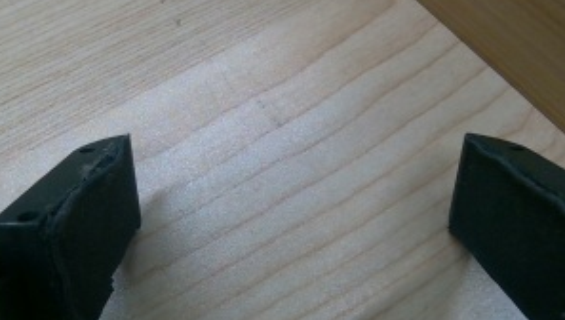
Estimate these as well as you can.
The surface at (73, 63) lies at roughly 4.7 inches from the camera.
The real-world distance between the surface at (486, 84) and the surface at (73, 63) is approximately 4.7 inches.
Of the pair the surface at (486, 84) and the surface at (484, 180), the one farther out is the surface at (486, 84).
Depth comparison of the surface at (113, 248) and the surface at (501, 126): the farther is the surface at (501, 126).
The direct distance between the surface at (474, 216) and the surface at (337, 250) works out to 1.2 inches.
